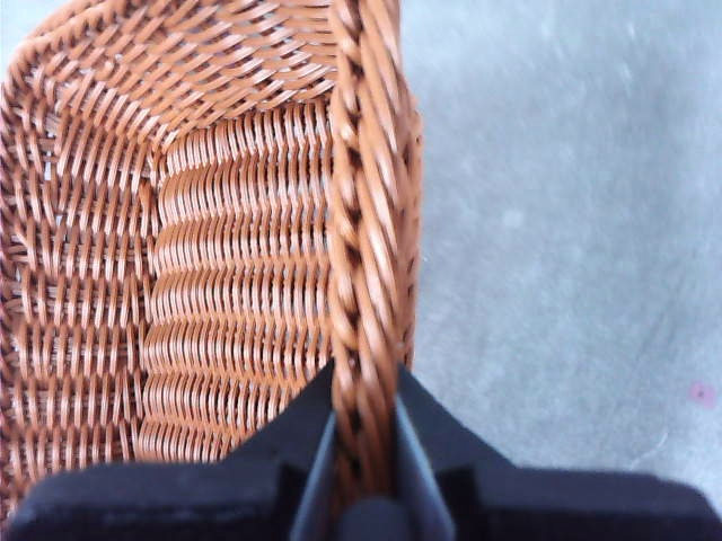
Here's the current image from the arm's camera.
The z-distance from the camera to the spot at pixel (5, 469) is 208 mm.
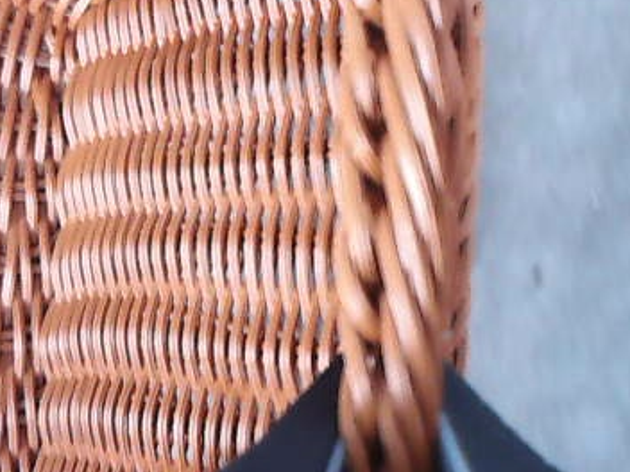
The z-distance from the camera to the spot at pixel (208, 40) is 221 mm.
